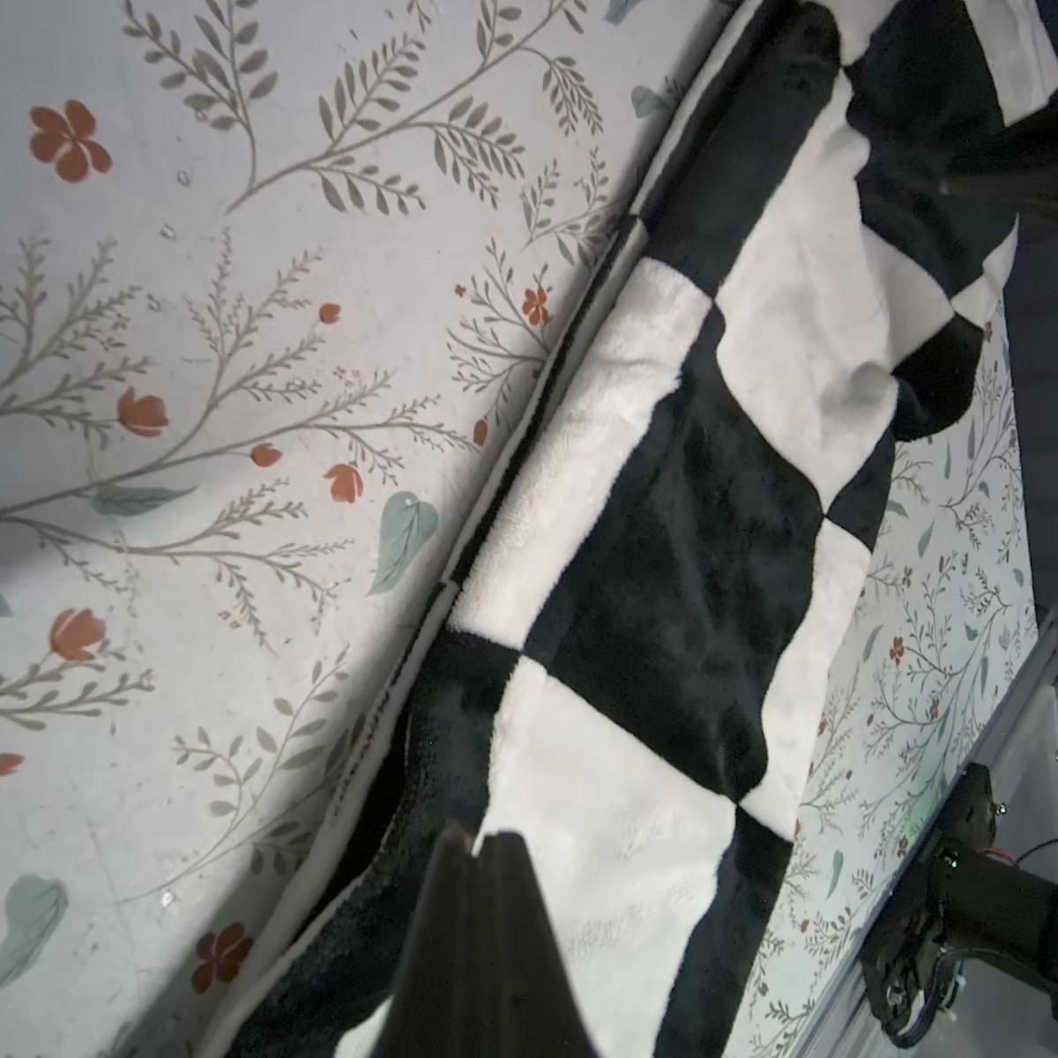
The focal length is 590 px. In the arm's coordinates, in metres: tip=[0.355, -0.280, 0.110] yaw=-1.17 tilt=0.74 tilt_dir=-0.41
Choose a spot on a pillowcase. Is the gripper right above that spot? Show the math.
Pillowcase: at (681, 551)
Going straight down, the gripper lands at: (295, 718)
Error right in the picture ≈ 0.145 m
Error up in the picture ≈ 0.044 m
Picture right, in the arm's axes = (cos(yaw), sin(yaw)) = (cos(-1.17), sin(-1.17)) = (0.390, -0.921)
Picture up, in the arm's axes = (-sin(yaw), cos(yaw)) = (0.921, 0.390)
Move = error right × picture right + error up × picture up = 0.145 × (0.390, -0.921) + 0.044 × (0.921, 0.390) = (0.097, -0.116) m
Goal = tip + move = (0.355, -0.280) + (0.097, -0.116) = (0.452, -0.396) m
Length of the move = √(0.097² + (-0.116)²) = 0.151 m
Lined up (within 0.02 m)? 0.151 ≥ 0.02, so no
